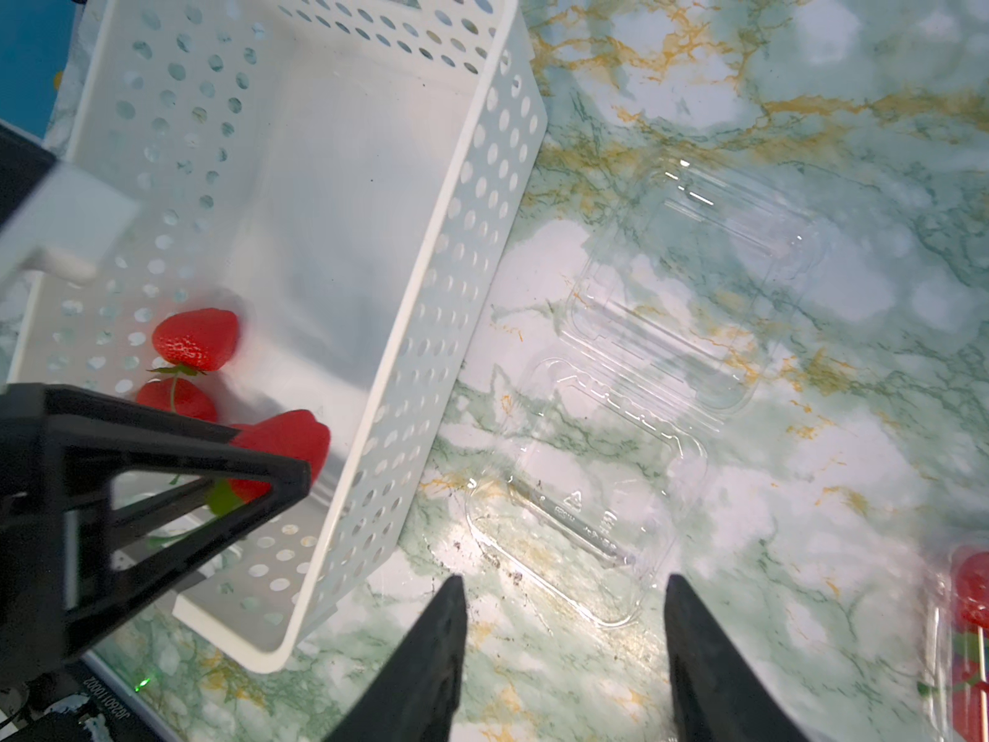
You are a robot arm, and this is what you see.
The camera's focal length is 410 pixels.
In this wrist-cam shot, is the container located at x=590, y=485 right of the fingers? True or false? True
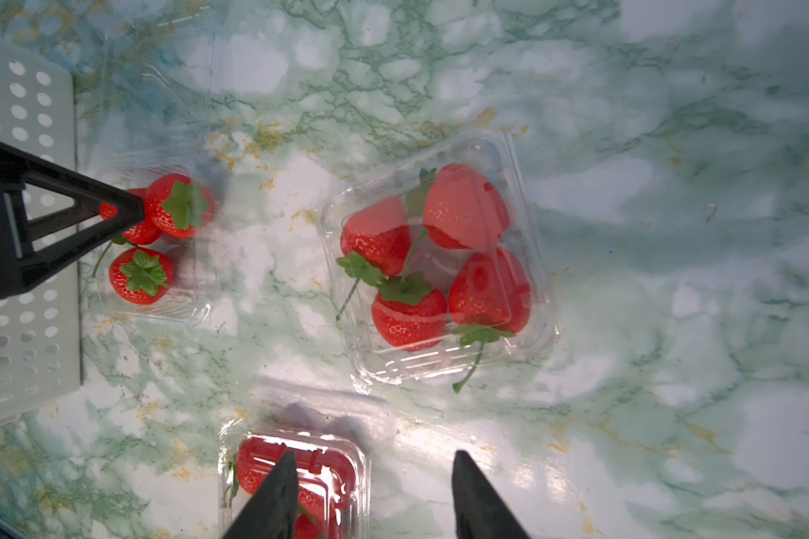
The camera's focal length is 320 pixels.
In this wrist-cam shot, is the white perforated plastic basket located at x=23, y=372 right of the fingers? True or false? False
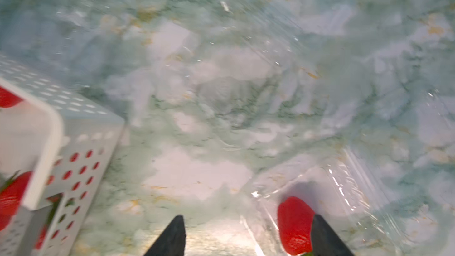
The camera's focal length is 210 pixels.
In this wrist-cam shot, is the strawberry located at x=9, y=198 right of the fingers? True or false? False
